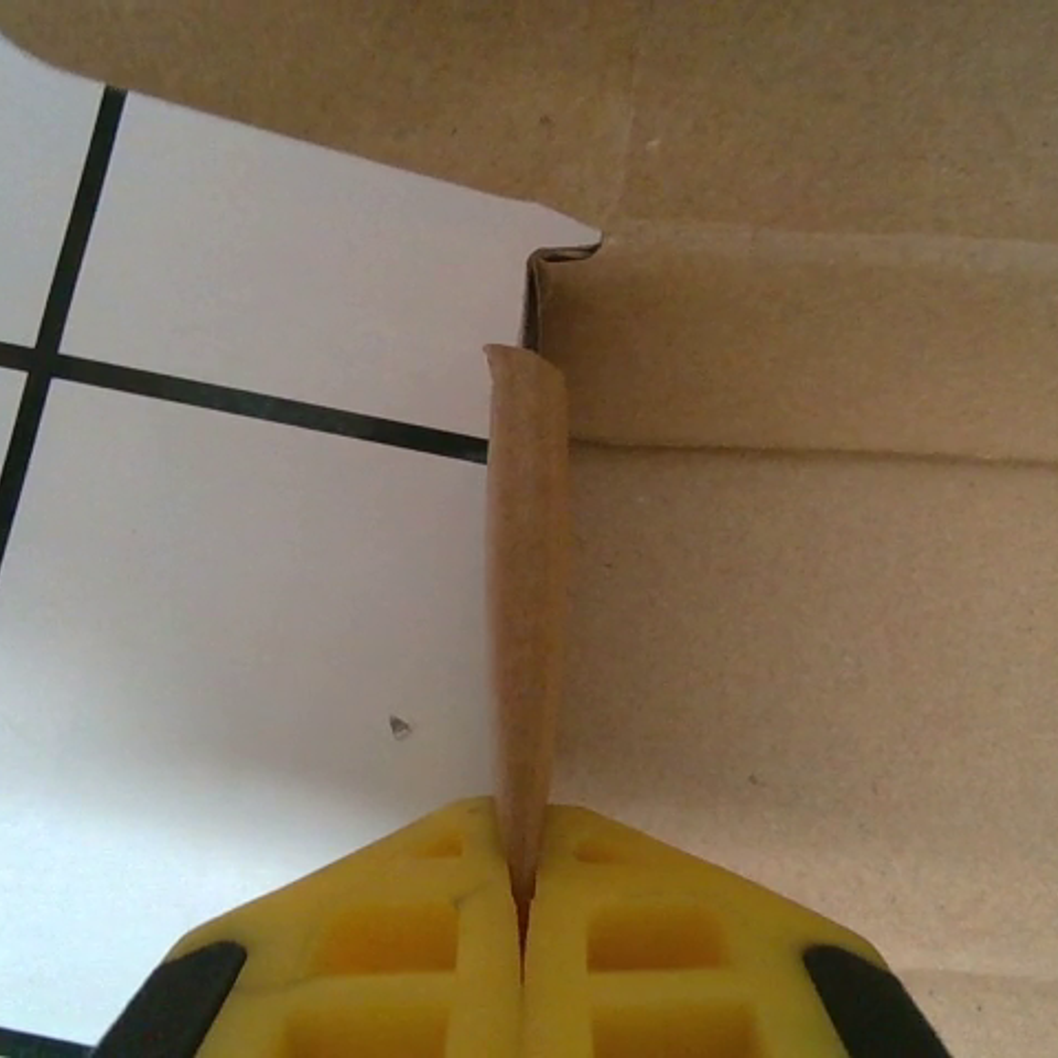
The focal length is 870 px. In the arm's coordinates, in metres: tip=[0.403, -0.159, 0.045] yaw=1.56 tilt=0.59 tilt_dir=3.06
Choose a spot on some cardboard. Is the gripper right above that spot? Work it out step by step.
Cardboard: pixel (880, 342)
Spot straight below the gripper: (498, 790)
Error right in the image: about 0.055 m
Error up in the image: about 0.066 m
Image right, in the arm's axes = (cos(yaw), sin(yaw)) = (cos(1.56), sin(1.56)) = (0.011, 1.000)
Image up, in the arm's axes = (-sin(yaw), cos(yaw)) = (-1.000, 0.011)
Move = error right * image right + error up * image up = 0.055 * (0.011, 1.000) + 0.066 * (-1.000, 0.011) = (-0.065, 0.056) m
Target = tip + move = (0.403, -0.159) + (-0.065, 0.056) = (0.338, -0.103) m
Distance to move = sqrt((-0.065)^2 + 0.056^2) = 0.086 m
Lined up (within 0.02 m)? 0.086 >= 0.02, so no
